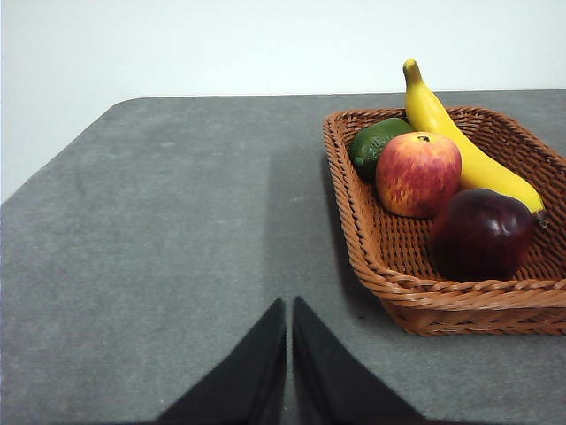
Measure how far the green fruit at [376, 141] and the red-orange fruit at [417, 173] are from each other. Reply in plain English. Best guess: 7.7 cm.
Which one is farther, camera-wise: the spot at pixel [37, 348] or the spot at pixel [406, 22]? Reply in plain English. The spot at pixel [406, 22] is the farther one.
Now determine: the red-orange fruit at [417, 173] or the spot at pixel [49, 113], which is farther from the camera? Reply in plain English. The spot at pixel [49, 113] lies farther out.
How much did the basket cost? Can't tell from the photo.
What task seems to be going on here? Possibly picking or placing fruit.
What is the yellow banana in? The banana is in a brown wicker basket.
Say the depth of the green fruit at [376, 141]. Reply in plain English. Approximately 38.4 cm.
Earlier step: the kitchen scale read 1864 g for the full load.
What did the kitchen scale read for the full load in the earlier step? The kitchen scale read 1864 g.
